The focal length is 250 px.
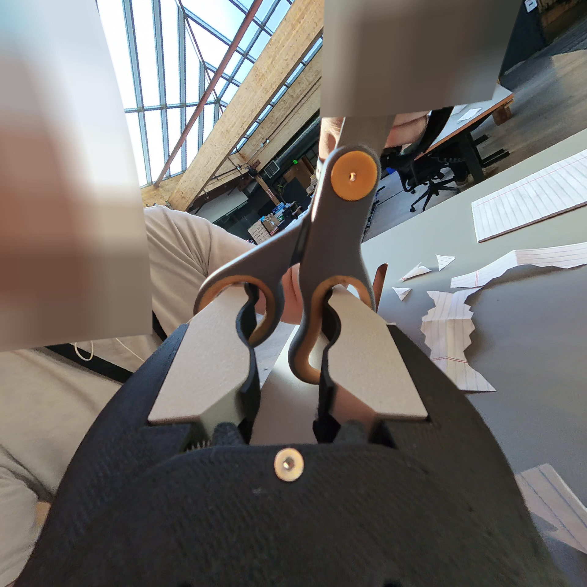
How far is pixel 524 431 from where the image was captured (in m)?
0.147

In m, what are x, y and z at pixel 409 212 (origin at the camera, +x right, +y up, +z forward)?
(1.653, 1.158, 3.499)

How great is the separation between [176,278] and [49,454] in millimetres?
228

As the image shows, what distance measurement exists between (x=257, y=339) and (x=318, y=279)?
4.4 cm

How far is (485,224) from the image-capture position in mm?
324

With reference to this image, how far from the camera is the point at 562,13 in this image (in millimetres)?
4571

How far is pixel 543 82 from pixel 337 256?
669.1 cm

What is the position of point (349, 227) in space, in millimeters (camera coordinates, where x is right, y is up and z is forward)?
(24, 28, 106)

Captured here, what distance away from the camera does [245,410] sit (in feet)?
0.239

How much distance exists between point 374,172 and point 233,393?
0.310ft

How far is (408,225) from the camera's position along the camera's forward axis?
497mm

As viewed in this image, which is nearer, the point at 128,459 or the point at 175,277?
the point at 128,459

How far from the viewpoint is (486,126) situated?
420.0cm

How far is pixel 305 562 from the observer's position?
3.9 cm

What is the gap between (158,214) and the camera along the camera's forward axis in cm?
37.3

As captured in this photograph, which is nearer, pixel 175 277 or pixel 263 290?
pixel 263 290

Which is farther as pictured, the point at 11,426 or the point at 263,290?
the point at 11,426
